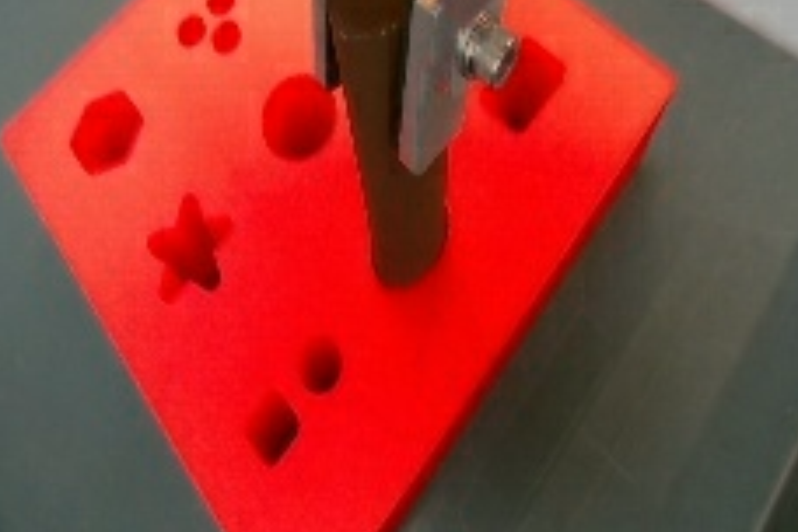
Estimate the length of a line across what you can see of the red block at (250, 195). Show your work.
Actual size ≈ 23.6 cm
Edges: (66, 71), (501, 365)
Apparent size = √((501 − 66)² + (365 − 71)²) = 525 px
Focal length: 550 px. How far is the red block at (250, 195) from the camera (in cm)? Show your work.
Depth = focal length × actual size ÷ apparent size = 550 × 23.6 ÷ 525 = 24.7 cm
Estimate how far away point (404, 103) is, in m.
0.126
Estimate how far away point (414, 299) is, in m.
0.216
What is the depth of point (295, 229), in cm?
23.3
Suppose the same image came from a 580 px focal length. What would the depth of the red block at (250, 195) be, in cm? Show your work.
Depth = focal length × actual size ÷ apparent size = 580 × 23.6 ÷ 525 = 26.1 cm
